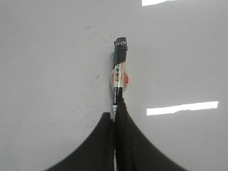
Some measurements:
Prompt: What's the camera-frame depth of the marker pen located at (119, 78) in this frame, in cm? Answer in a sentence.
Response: From where the picture was taken, the marker pen located at (119, 78) is about 31.9 cm away.

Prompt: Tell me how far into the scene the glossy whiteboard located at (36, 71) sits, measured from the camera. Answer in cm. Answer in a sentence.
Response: From where the picture was taken, the glossy whiteboard located at (36, 71) is about 36.0 cm away.

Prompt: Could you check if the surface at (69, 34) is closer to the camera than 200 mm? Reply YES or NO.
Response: NO

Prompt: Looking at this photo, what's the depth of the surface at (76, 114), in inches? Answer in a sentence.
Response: The camera sees the surface at (76, 114) at a depth of 13.4 in.

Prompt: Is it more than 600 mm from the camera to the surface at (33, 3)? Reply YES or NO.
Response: NO

